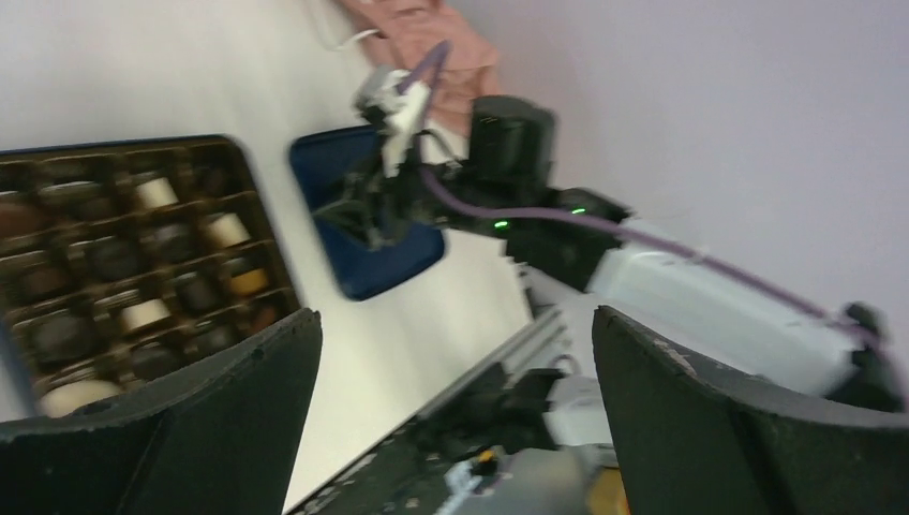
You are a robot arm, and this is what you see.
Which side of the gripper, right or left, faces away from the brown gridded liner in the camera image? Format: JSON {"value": "right"}
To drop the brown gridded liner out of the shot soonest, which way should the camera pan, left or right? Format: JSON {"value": "right"}
